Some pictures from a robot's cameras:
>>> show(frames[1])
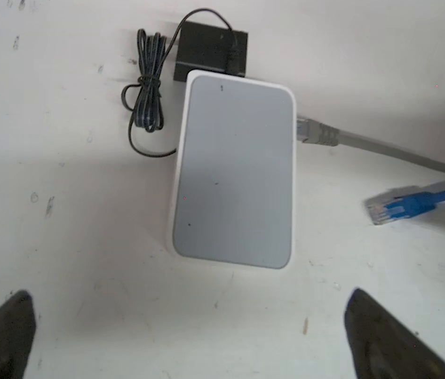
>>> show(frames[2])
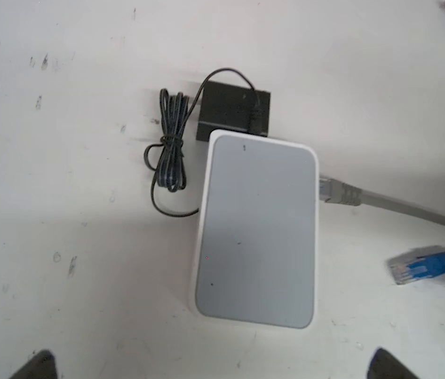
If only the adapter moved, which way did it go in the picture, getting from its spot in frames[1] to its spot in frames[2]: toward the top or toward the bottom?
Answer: toward the bottom
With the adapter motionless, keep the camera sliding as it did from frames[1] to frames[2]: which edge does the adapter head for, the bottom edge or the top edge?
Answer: the bottom edge
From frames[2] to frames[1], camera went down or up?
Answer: down
